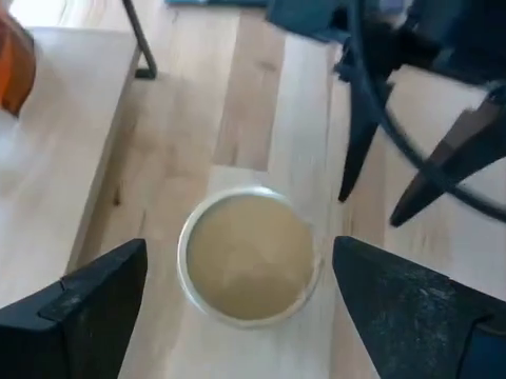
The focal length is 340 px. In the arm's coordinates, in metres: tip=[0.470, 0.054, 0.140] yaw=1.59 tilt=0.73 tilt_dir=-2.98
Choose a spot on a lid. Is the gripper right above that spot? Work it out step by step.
Lid: pixel (250, 264)
Spot straight below the gripper: (240, 269)
Gap right in the image ~ 0.004 m
Gap up in the image ~ 0.001 m
Image right, in the arm's axes = (cos(yaw), sin(yaw)) = (cos(1.59), sin(1.59)) = (-0.019, 1.000)
Image up, in the arm's axes = (-sin(yaw), cos(yaw)) = (-1.000, -0.019)
Move = gap right * image right + gap up * image up = 0.004 * (-0.019, 1.000) + 0.001 * (-1.000, -0.019) = (-0.001, 0.004) m
New position = tip + move = (0.470, 0.054) + (-0.001, 0.004) = (0.469, 0.058) m
Distance to move = sqrt((-0.001)**2 + 0.004**2) = 0.004 m
Lined up (within 0.02 m)? 0.004 < 0.02, so yes
